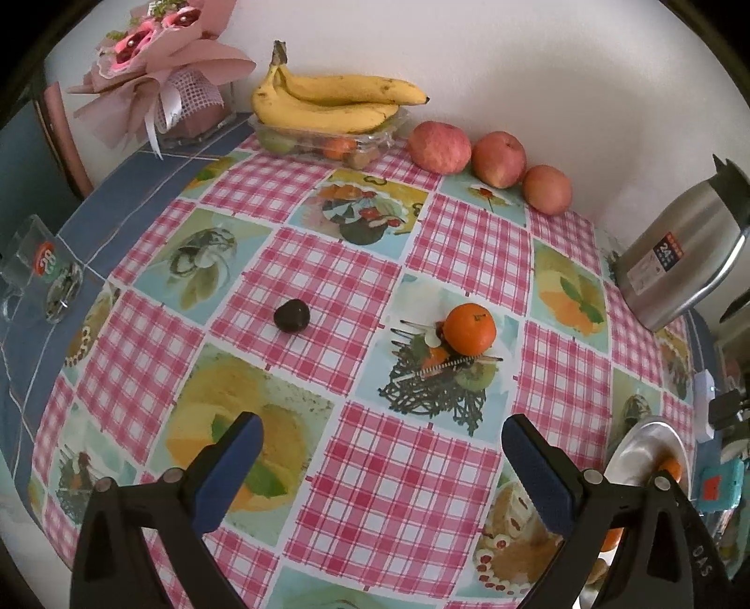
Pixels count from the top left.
The wider of the orange at pixel 469,330 and the small dark round fruit at pixel 293,315 in real life is the orange.
With respect to the orange at pixel 469,330, the small dark round fruit at pixel 293,315 is positioned to the left in the frame.
